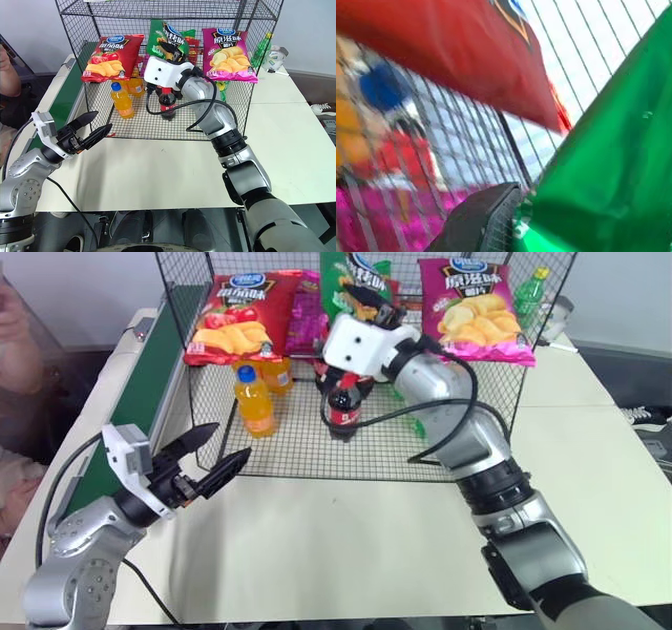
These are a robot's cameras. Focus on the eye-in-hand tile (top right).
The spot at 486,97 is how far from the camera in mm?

207 millimetres

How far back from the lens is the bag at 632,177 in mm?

76 millimetres

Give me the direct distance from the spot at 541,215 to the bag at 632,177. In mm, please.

18 millimetres

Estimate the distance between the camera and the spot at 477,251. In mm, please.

73 millimetres

